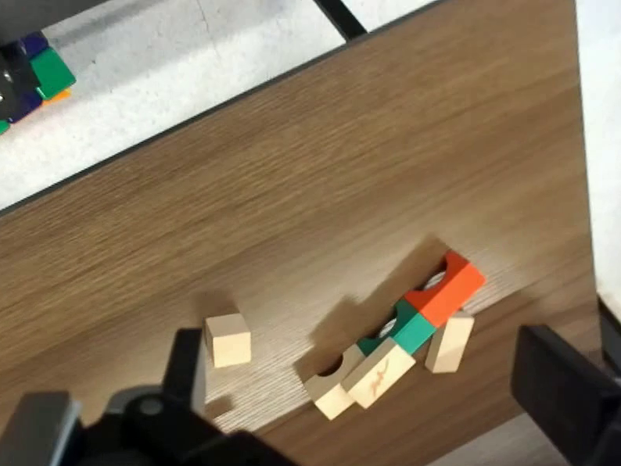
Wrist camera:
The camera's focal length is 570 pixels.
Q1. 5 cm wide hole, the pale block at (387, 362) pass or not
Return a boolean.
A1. True

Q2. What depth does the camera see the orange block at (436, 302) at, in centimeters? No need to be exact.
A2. 50 cm, roughly.

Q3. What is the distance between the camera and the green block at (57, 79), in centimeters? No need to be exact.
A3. 99 cm, roughly.

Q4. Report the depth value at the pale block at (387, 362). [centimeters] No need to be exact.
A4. Depth: 50 cm.

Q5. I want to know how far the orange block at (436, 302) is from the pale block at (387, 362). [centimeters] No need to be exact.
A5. Close to 7 cm.

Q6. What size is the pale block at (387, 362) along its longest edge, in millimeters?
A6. around 62 mm

